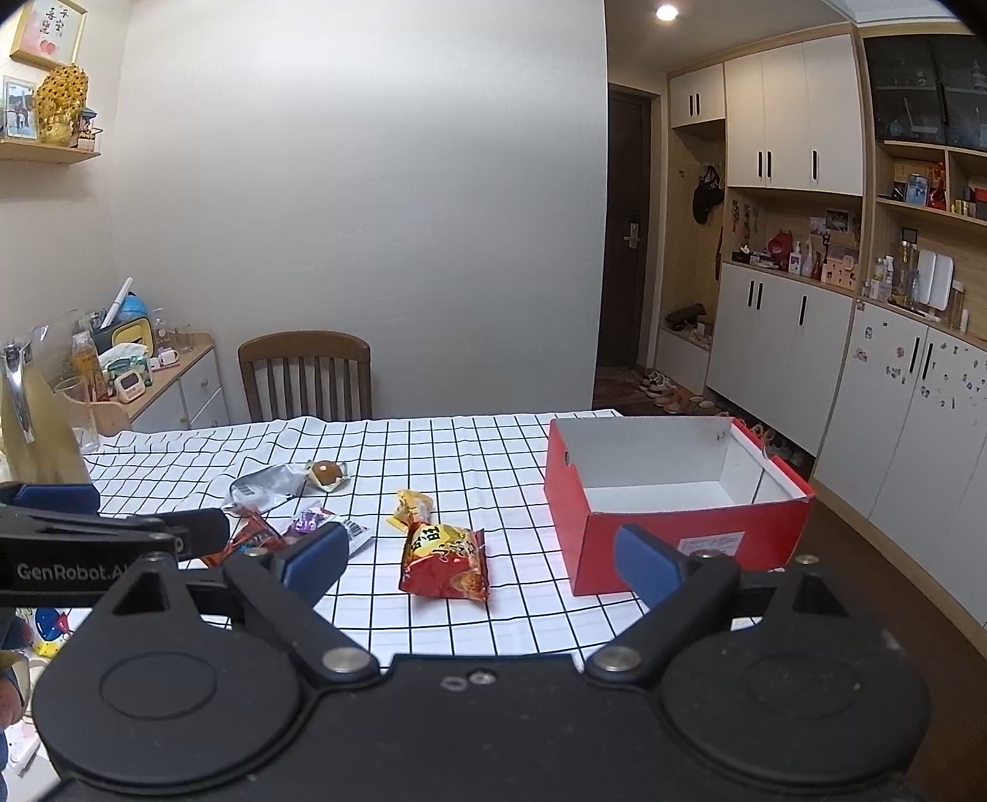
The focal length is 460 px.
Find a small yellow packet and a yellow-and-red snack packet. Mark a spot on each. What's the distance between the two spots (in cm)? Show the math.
Small yellow packet: pixel (416, 508), depth ≈ 52.9 cm
Yellow-and-red snack packet: pixel (443, 561), depth ≈ 41.6 cm
Difference across the image ≈ 5.1 cm
Depth difference = 52.9 - 41.6 = 11.3 cm
Straight-line distance = √(difference across the image² + depth difference²) = √(5.1² + 11.3²) = 12.4 cm
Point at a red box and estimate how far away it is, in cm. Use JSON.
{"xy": [694, 480], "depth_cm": 62.7}
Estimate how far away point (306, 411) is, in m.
1.396
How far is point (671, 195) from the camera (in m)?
2.733
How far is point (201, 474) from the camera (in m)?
0.625
